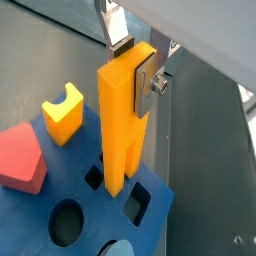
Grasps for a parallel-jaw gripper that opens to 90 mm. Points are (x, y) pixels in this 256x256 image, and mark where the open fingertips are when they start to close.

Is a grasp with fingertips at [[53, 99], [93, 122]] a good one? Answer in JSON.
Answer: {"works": true}

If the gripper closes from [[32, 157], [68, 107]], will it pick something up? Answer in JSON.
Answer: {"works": false, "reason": "finger_hits_object"}

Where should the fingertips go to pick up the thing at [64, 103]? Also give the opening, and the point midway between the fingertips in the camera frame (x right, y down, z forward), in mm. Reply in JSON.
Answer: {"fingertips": [[55, 102], [77, 136]], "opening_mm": 57, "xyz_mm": [-88, -10, 234]}

